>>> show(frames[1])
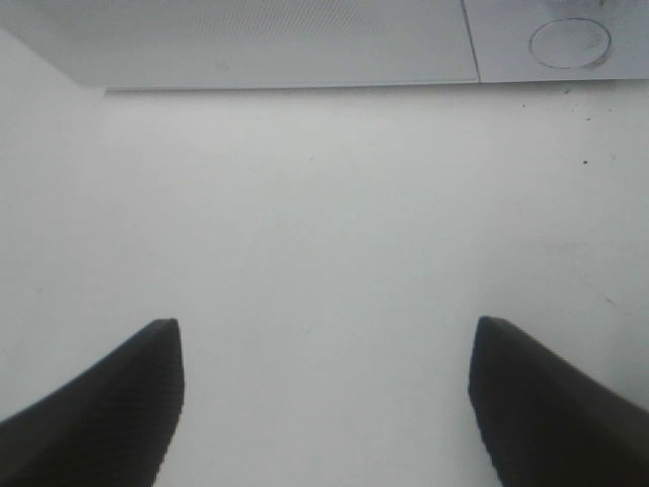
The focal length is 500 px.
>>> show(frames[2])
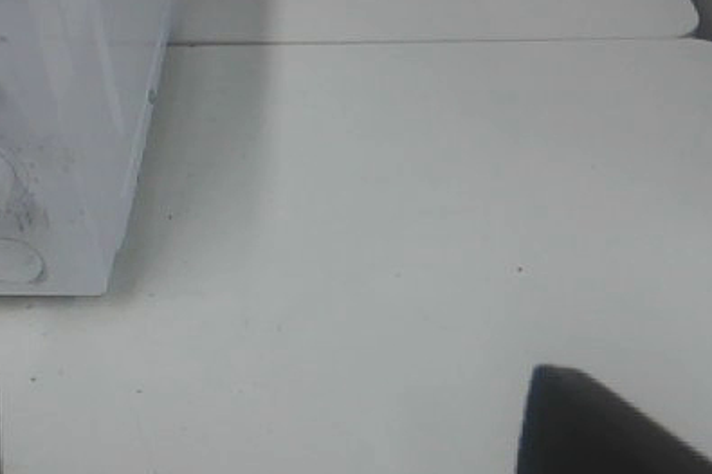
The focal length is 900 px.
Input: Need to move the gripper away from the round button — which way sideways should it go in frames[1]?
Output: left
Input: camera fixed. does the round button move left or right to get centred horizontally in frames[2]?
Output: right
